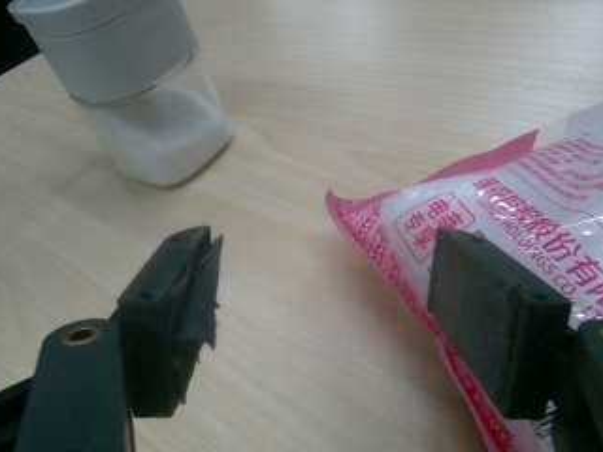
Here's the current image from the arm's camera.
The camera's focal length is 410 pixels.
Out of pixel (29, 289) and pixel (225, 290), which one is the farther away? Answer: pixel (29, 289)
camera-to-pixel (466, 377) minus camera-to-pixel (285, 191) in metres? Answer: -0.130
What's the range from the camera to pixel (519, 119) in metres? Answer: 0.241
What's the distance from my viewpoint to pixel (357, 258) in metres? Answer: 0.198
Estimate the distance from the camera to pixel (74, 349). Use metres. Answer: 0.060
